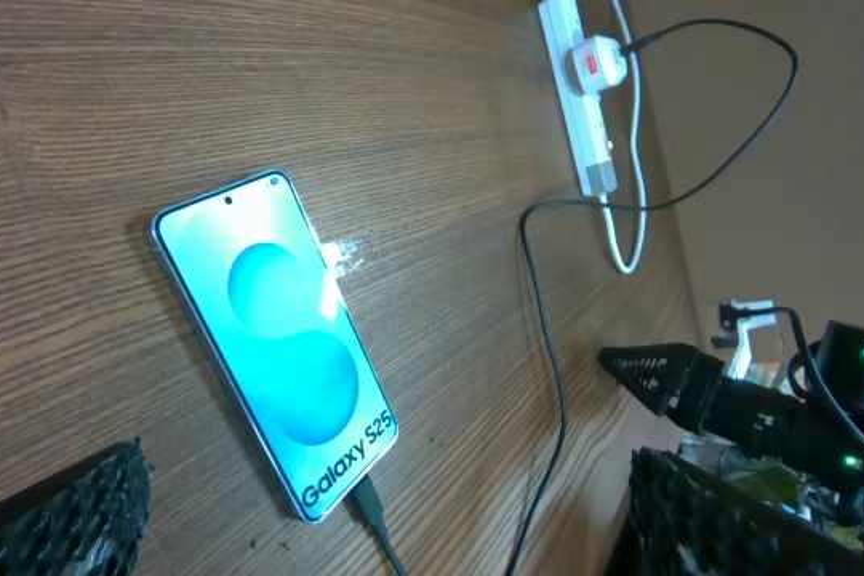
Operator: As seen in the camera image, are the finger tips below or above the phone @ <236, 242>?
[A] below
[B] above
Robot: A
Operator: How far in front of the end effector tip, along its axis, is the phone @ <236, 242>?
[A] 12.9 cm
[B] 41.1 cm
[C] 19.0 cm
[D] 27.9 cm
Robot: A
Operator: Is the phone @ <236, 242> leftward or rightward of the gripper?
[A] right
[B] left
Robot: B
